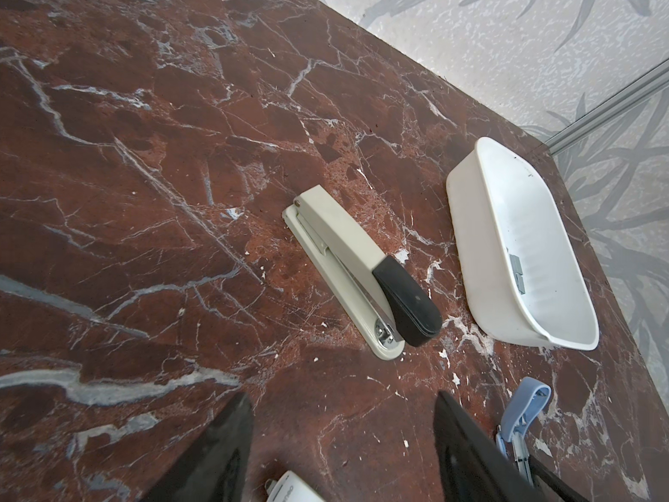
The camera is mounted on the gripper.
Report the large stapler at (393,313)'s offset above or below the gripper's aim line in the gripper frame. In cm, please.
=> 5 centimetres down.
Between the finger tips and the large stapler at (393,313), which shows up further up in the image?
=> The large stapler at (393,313).
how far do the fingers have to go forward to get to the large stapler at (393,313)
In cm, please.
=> 11 centimetres.
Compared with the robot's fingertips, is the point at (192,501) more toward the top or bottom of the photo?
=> Bottom.
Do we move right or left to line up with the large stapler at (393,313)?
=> Right.
